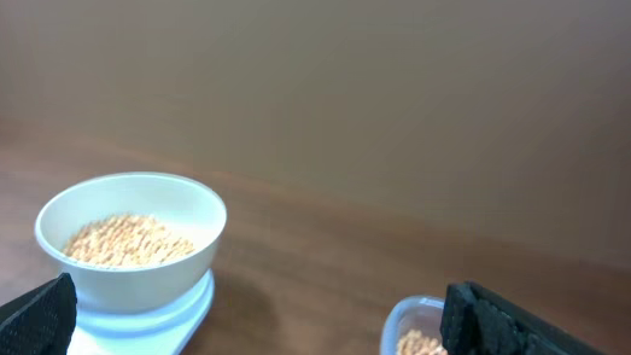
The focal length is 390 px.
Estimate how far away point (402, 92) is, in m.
0.57
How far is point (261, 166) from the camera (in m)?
0.69
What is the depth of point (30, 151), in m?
0.72
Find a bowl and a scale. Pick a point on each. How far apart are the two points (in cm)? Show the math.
Bowl: pixel (121, 290), depth ≈ 30.2 cm
Scale: pixel (123, 343), depth ≈ 32.4 cm
Difference in the image plane ≈ 5.3 cm
Depth difference = 32.4 − 30.2 = 2.2 cm
Straight-line distance = √(difference in the image plane² + depth difference²) = √(5.3² + 2.2²) = 5.7 cm
